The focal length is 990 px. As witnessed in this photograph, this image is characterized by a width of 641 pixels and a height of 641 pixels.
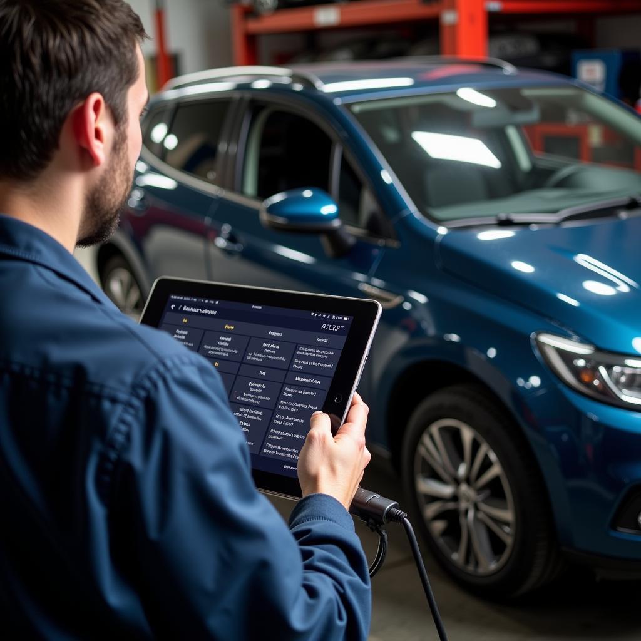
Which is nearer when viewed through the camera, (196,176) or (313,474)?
(313,474)

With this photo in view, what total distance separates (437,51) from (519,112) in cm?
313

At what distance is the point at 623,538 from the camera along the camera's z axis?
7.60 ft

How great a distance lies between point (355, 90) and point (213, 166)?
74 cm

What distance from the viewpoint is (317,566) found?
1.06 meters

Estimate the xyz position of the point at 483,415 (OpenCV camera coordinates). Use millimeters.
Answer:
(421, 247, 2553)

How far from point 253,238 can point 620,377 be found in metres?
1.47

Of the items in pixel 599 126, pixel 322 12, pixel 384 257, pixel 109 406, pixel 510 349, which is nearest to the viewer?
pixel 109 406

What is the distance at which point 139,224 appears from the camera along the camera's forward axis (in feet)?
13.4

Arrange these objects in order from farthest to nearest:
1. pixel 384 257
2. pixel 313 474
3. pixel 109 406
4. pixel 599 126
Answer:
1. pixel 599 126
2. pixel 384 257
3. pixel 313 474
4. pixel 109 406

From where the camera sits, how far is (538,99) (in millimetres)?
3527

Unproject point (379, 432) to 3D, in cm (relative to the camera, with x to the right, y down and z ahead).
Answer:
(18, 33, 295)

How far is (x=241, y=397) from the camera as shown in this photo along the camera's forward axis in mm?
1436

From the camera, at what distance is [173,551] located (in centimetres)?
88

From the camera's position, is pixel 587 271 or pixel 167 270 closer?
pixel 587 271

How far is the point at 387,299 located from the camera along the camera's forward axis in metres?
2.81

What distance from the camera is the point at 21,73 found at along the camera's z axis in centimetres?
94

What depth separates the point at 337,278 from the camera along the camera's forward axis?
118 inches

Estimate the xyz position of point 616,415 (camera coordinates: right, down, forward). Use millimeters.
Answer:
(682, 220, 2279)

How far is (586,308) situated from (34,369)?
1725 mm

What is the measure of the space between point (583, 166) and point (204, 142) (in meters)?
1.48

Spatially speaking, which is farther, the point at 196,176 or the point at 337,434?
the point at 196,176

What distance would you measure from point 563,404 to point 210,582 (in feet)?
5.20
